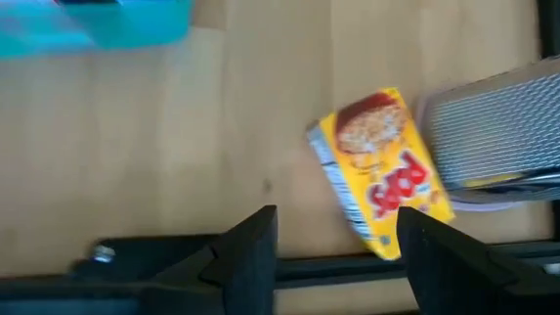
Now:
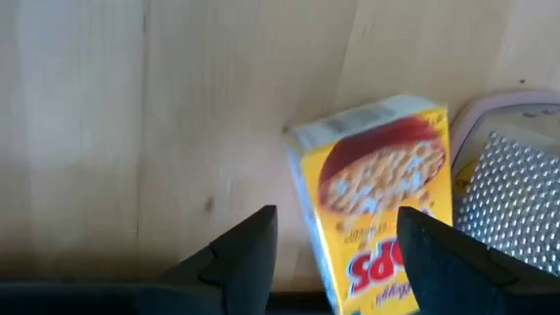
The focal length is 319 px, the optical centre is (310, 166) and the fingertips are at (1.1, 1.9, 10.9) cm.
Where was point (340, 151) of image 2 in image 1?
[341, 116]
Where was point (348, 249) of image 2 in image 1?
[363, 180]
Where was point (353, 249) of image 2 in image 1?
[366, 180]
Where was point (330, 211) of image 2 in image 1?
[345, 154]
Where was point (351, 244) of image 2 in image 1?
[364, 176]
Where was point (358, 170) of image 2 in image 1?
[354, 125]
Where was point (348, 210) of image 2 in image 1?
[356, 152]
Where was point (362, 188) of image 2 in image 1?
[360, 137]
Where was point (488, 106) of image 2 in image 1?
[428, 96]
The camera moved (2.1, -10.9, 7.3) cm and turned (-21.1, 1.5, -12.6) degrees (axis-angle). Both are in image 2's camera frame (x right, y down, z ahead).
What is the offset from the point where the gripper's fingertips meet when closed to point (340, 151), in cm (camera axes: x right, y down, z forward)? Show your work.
In image 1: (341, 116)
Lens distortion: small
Corrected for the turn = (341, 116) rotated by (21.1, -1.5, 12.6) degrees = (362, -8)
Parallax in y = -8 - 151 = -159 px
Pixels from centre = -8 - 166 = -174 px
Depth = (focal length × move down - pixels from centre × move ahead) / parallax = (319 × (-10.9) - (-174) × 7.3) / (-159) = (-3477.1 - (-1270.2)) / (-159) = -2206.9 / (-159) = 13.9 cm
Right of the camera = (x - centre x) × depth / focal length = (340 - 310) × 13.9 / 319 = 1.3 cm
Down from the camera = (y - centre y) × depth / focal length = (151 - 166) × 13.9 / 319 = -0.7 cm
Offset = (right, down, depth) - fingertips = (1.3, -0.7, 13.9) - (1.1, 1.9, 10.9) = (0.2, -2.6, 3.0) cm
Between the fingers? no
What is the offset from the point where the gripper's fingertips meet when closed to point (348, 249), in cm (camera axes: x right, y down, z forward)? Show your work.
In image 1: (363, 180)
Lens distortion: small
Corrected for the turn = (363, 180) rotated by (21.1, -1.5, 12.6) degrees = (366, 71)
Parallax in y = 71 - 249 = -178 px
Pixels from centre = 71 - 166 = -95 px
Depth = (focal length × move down - pixels from centre × move ahead) / parallax = (319 × (-10.9) - (-95) × 7.3) / (-178) = (-3477.1 - (-693.5)) / (-178) = -2783.6 / (-178) = 15.6 cm
Right of the camera = (x - centre x) × depth / focal length = (348 - 310) × 15.6 / 319 = 1.9 cm
Down from the camera = (y - centre y) × depth / focal length = (249 - 166) × 15.6 / 319 = 4.1 cm
Offset = (right, down, depth) - fingertips = (1.9, 4.1, 15.6) - (1.1, 1.9, 10.9) = (0.8, 2.2, 4.7) cm
Between the fingers? no
